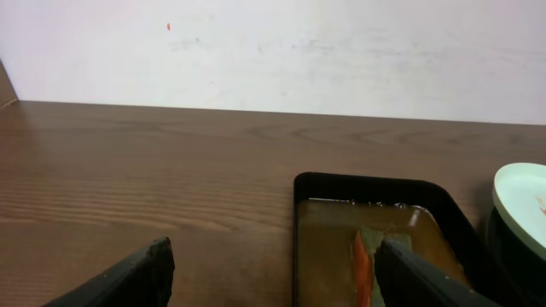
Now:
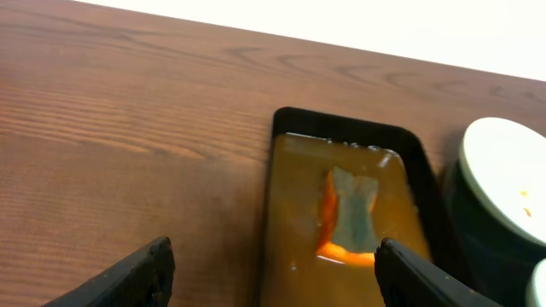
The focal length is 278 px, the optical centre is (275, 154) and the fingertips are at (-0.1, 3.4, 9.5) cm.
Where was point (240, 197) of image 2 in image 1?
[267, 266]
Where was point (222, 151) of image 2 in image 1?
[246, 221]
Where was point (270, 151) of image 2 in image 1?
[293, 217]
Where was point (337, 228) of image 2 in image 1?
[375, 290]
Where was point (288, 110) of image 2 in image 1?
[308, 175]
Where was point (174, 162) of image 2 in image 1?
[200, 236]
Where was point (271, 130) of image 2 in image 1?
[293, 198]
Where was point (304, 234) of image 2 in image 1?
[341, 302]
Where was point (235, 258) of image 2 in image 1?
out of view
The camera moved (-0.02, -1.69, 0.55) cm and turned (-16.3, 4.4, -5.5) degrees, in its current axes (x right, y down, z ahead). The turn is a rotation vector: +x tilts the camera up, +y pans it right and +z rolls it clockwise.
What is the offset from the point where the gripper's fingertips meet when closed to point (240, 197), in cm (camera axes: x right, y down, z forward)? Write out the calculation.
Match in image 1: (267, 266)
Lens distortion: small
Without the rotation = (267, 266) rotated by (16.3, -4.4, 5.5) degrees = (240, 180)
Disparity in y = 180 - 197 = -17 px
Pixels from centre = 180 - 154 = 26 px
Depth = (focal length · move down - pixels from centre · move ahead) / disparity = (278 · (-1.69) - 26 · 0.55) / (-17) = (-469.82 - 14.3) / (-17) = -484.12 / (-17) = 28.5 cm
Right of the camera = (x - centre x) · depth / focal length = (240 - 275) · 28.5 / 278 = -3.6 cm
Down from the camera = (y - centre y) · depth / focal length = (197 - 154) · 28.5 / 278 = 4.4 cm
Offset = (right, down, depth) - fingertips = (-3.6, 4.4, 28.5) - (-0.1, 3.4, 9.5) = (-3.5, 1.0, 19.0) cm
Would closing now pinch that exact spot? no
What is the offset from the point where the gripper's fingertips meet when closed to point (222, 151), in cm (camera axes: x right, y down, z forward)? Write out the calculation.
Match in image 1: (246, 221)
Lens distortion: small
Without the rotation = (246, 221) rotated by (16.3, -4.4, 5.5) degrees = (223, 137)
Disparity in y = 137 - 151 = -14 px
Pixels from centre = 137 - 154 = -17 px
Depth = (focal length · move down - pixels from centre · move ahead) / disparity = (278 · (-1.69) - (-17) · 0.55) / (-14) = (-469.82 - (-9.35)) / (-14) = -460.47 / (-14) = 32.9 cm
Right of the camera = (x - centre x) · depth / focal length = (222 - 275) · 32.9 / 278 = -6.3 cm
Down from the camera = (y - centre y) · depth / focal length = (151 - 154) · 32.9 / 278 = -0.4 cm
Offset = (right, down, depth) - fingertips = (-6.3, -0.4, 32.9) - (-0.1, 3.4, 9.5) = (-6.2, -3.8, 23.4) cm
Would closing now pinch that exact spot? no
